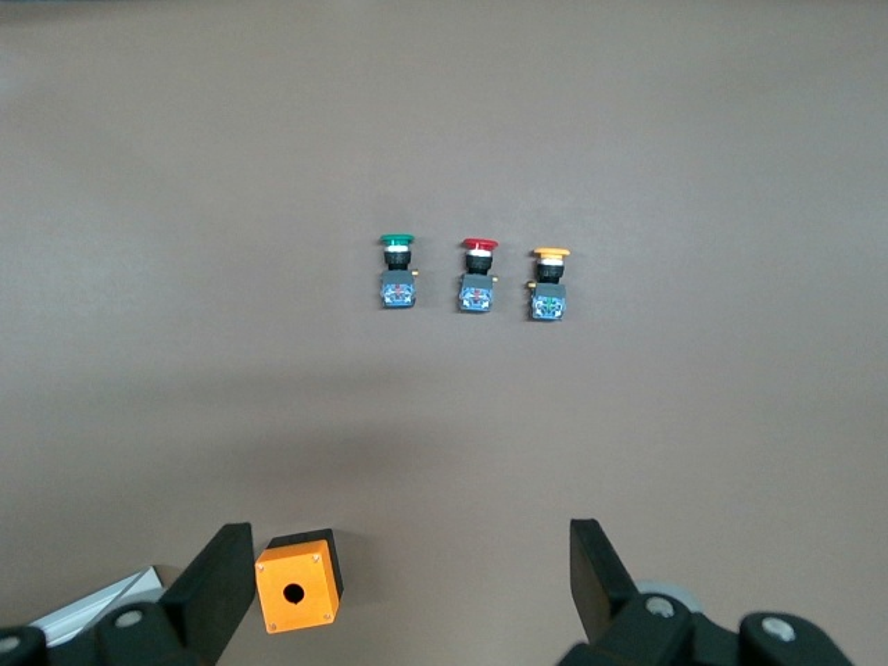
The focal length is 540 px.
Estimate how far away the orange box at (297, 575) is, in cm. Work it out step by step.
Actual size ≈ 9.5 cm
Endpoints: (291, 536), (306, 626)
Size in the image = √((306 − 291)² + (626 − 536)²) = 91 px
Distance = focal length × actual size / size in the image = 540 × 9.5 / 91 = 56.4 cm
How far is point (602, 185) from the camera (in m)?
0.595
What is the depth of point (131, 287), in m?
0.595
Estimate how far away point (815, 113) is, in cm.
59.2
